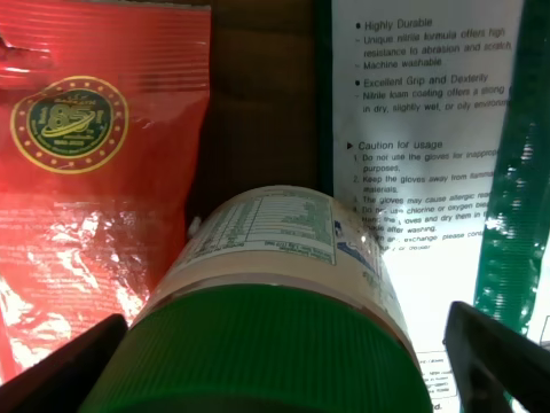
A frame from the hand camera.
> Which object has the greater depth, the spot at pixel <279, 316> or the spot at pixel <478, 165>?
The spot at pixel <478, 165>, by depth.
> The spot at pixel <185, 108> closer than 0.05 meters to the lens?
no
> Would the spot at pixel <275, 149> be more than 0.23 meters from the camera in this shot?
no
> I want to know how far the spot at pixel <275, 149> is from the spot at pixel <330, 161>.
Best guess: 0.02 meters.
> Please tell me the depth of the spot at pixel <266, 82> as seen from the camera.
The spot at pixel <266, 82> sits about 0.11 meters away.
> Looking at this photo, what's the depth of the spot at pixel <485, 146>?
Estimated at 0.11 meters.
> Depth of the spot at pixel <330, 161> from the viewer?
I'd estimate 0.12 meters.
